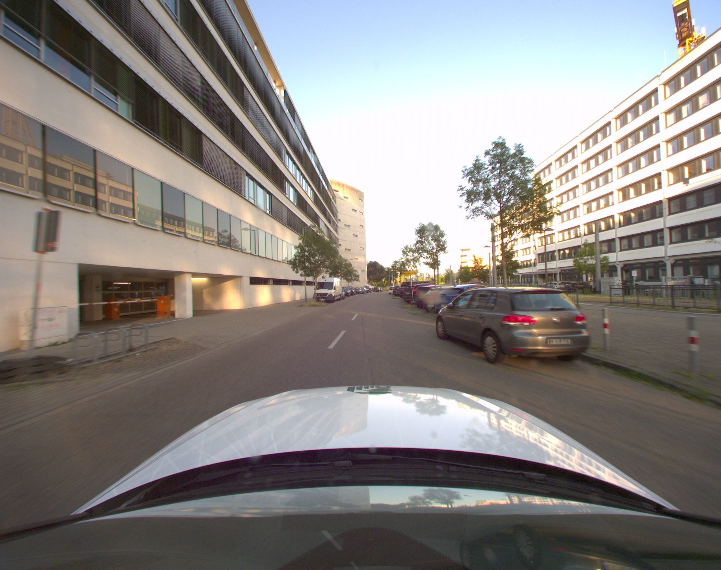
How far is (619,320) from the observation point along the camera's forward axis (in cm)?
859

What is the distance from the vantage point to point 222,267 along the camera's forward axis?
54.4 ft

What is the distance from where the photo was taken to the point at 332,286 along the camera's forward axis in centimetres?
2787

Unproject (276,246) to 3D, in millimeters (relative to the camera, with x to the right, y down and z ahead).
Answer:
(-8387, -3449, 25249)

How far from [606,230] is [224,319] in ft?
159

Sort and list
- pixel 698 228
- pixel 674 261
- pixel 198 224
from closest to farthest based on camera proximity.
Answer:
pixel 198 224
pixel 698 228
pixel 674 261

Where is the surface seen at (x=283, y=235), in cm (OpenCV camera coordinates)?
(-833, -479, 2738)

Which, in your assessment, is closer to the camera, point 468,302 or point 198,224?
point 468,302

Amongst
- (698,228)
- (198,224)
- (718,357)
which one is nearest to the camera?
(718,357)

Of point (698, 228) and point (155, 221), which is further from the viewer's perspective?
point (698, 228)

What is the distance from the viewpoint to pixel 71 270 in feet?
27.5

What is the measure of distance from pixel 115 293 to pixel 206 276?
4.61 m

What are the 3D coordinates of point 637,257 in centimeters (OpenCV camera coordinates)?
(3356, -317, 3333)

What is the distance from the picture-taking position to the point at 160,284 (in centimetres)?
1878

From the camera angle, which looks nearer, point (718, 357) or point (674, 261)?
point (718, 357)

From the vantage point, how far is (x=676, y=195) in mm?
29072

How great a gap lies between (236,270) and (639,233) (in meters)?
45.5

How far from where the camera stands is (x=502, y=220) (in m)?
11.9

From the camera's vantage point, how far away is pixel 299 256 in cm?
2316

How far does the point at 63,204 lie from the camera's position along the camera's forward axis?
26.7ft

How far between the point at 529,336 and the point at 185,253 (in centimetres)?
1485

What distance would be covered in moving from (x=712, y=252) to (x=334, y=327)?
38.3 meters

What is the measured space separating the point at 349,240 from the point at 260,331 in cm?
6352
